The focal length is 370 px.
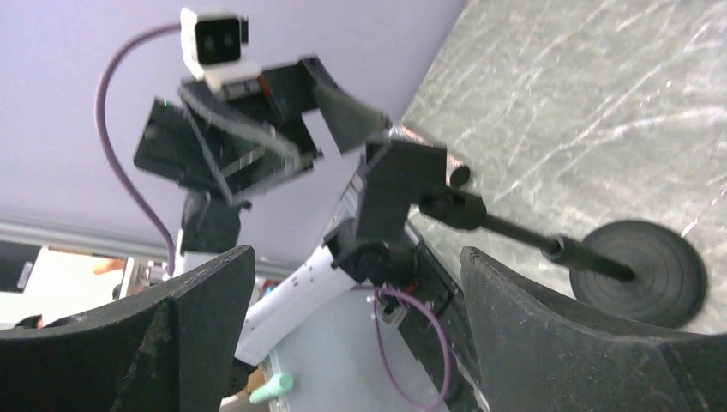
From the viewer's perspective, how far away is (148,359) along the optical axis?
0.078 m

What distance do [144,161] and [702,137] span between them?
52.4 centimetres

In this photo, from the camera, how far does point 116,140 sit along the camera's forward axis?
2.051ft

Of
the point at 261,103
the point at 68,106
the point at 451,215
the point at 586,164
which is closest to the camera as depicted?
the point at 451,215

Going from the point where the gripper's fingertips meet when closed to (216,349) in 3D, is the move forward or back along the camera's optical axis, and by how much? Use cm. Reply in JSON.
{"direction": "back", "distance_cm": 3.8}

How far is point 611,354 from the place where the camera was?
0.053m

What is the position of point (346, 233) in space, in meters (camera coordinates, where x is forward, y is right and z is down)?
(0.530, -0.033, 0.041)

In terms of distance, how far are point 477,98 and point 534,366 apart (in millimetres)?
566

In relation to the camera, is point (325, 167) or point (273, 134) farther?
point (325, 167)

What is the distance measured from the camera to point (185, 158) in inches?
14.20

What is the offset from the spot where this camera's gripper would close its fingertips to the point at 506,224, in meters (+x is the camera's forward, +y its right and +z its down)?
(0.091, 0.094, -0.006)

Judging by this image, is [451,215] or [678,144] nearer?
[451,215]

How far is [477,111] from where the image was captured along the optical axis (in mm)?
582

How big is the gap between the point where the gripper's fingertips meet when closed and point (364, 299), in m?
0.562

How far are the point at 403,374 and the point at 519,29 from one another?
1.794 ft

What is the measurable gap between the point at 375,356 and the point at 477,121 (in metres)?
0.418

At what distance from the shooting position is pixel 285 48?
63.7 cm

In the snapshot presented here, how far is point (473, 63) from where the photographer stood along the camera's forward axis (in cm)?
61.8

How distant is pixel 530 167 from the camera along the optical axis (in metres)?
0.479

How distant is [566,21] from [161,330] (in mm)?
580

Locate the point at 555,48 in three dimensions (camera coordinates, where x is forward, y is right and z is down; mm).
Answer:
(493, 248, -208)

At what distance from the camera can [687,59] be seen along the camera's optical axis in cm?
36.6

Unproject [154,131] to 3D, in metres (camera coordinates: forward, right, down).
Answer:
(0.340, -0.198, -0.067)

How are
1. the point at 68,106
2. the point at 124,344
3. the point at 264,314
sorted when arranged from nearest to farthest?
the point at 124,344 → the point at 264,314 → the point at 68,106

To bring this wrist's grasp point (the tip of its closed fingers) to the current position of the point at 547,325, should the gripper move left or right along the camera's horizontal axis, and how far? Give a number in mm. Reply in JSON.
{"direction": "right", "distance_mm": 40}

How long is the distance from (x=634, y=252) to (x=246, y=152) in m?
0.358

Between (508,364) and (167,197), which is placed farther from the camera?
(167,197)
